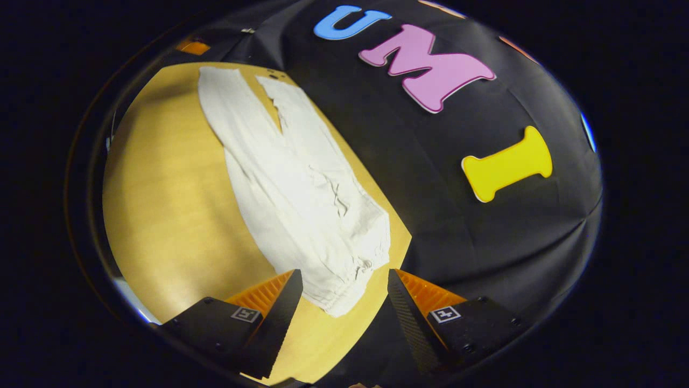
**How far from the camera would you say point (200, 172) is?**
8.1 in.

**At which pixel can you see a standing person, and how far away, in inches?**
No standing person visible.

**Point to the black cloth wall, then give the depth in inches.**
(457, 226), 20.1 in

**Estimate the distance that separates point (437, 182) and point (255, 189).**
20.0 in.

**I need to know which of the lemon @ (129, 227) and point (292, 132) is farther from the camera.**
Not in view.

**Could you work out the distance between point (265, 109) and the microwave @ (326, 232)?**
Not in frame.

